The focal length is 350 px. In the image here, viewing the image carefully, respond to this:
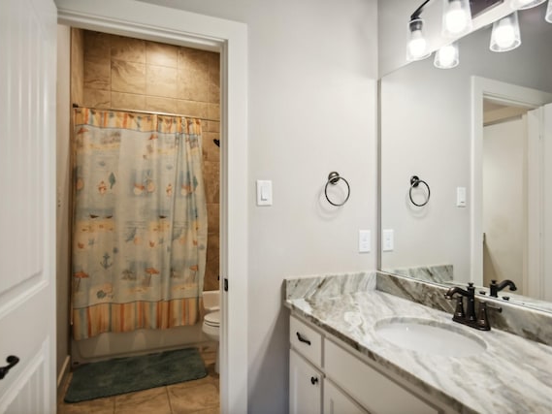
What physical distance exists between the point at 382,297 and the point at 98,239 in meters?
2.25

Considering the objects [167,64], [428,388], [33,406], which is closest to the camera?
[428,388]

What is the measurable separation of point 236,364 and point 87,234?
185cm

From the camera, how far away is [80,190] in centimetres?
276

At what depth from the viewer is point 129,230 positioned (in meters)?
2.90

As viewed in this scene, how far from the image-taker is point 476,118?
1.40 meters

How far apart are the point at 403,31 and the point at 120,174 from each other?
7.58 ft

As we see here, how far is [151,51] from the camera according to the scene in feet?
10.6

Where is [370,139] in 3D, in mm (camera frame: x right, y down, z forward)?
(499, -358, 1810)

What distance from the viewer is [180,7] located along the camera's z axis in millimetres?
1478

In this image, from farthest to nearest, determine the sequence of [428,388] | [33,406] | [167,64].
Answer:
[167,64] → [33,406] → [428,388]

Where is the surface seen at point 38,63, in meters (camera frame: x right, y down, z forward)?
(-0.74, -0.45, 1.11)

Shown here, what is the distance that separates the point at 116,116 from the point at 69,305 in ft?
5.04

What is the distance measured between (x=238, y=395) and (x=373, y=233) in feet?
3.31

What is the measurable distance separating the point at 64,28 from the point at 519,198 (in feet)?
9.26

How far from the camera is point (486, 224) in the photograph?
1346 mm

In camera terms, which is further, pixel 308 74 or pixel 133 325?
pixel 133 325

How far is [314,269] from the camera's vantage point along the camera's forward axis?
1.69 metres

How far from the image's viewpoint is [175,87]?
10.8 feet

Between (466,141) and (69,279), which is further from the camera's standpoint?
(69,279)

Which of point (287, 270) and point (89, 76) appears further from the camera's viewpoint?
point (89, 76)

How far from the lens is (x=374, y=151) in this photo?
1.82 m

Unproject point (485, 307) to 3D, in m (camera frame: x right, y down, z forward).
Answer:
(0.75, 0.36, 1.21)
